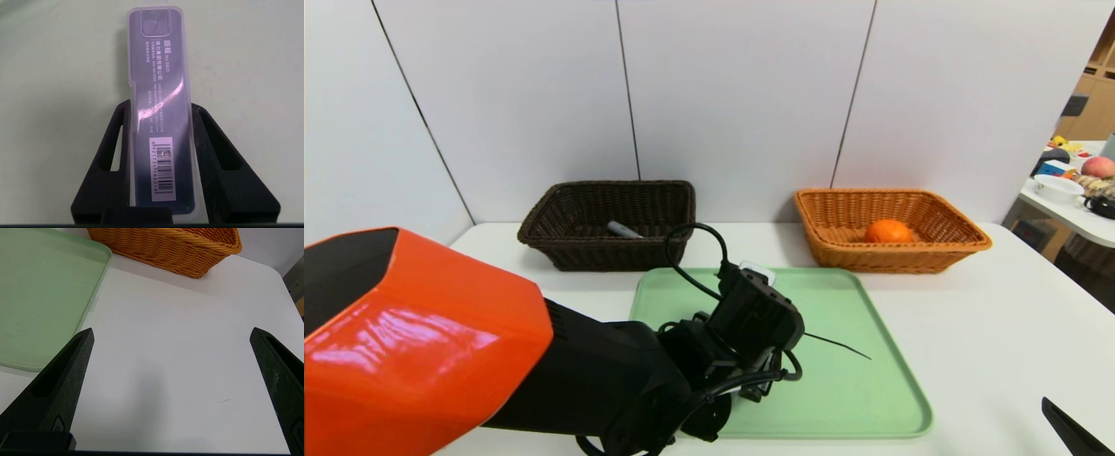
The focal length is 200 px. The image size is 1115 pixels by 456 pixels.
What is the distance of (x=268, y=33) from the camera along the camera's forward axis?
0.491ft

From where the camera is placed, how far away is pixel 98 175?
0.106m

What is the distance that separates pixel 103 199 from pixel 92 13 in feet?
0.467

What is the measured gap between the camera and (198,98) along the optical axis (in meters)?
0.143

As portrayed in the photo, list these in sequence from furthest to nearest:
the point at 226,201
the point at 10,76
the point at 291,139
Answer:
the point at 10,76 → the point at 291,139 → the point at 226,201

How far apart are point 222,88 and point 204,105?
0.017 m

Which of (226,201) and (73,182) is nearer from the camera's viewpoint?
(226,201)

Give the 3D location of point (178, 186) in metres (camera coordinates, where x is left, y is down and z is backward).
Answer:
(-0.019, 0.052, -0.147)

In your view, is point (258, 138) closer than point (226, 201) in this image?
No

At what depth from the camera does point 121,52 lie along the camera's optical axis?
154 mm

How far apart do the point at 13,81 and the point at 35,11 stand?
2.45 inches

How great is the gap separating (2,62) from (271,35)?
0.208 m

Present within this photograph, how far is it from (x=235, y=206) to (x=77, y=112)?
0.115 meters

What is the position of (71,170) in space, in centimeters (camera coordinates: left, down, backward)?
(5.6, 3.9, -13.9)

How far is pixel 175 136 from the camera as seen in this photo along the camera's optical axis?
0.501 ft

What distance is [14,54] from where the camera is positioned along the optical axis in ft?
0.527

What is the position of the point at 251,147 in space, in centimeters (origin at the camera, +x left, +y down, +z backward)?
(-6.5, 2.2, -13.5)

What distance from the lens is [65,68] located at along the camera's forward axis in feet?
0.508

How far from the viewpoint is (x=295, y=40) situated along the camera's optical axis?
147 mm

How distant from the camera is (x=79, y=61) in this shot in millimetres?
155

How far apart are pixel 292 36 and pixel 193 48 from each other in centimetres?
7.0

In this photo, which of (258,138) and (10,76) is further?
(10,76)

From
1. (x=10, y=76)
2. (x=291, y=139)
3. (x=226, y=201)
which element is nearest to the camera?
(x=226, y=201)
